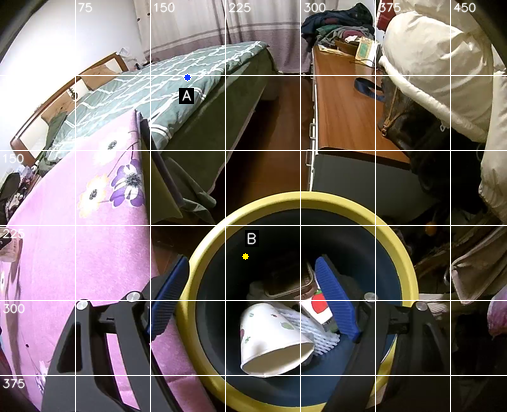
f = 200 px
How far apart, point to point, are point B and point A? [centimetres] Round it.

108 cm

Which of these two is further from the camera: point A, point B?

Point A

